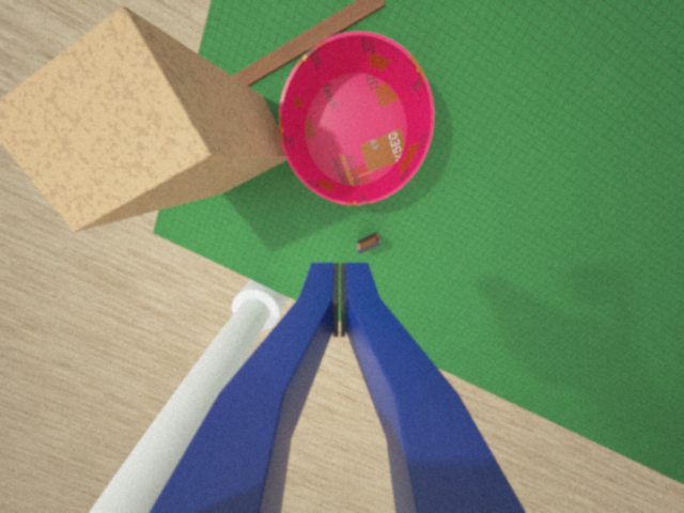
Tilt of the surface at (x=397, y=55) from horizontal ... 84 degrees
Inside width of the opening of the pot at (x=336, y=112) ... 7 in
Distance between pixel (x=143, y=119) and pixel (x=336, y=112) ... 10 in
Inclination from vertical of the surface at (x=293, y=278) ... 90 degrees
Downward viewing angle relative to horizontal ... 69 degrees
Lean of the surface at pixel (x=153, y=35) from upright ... 0 degrees
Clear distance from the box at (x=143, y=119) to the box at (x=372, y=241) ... 7 in
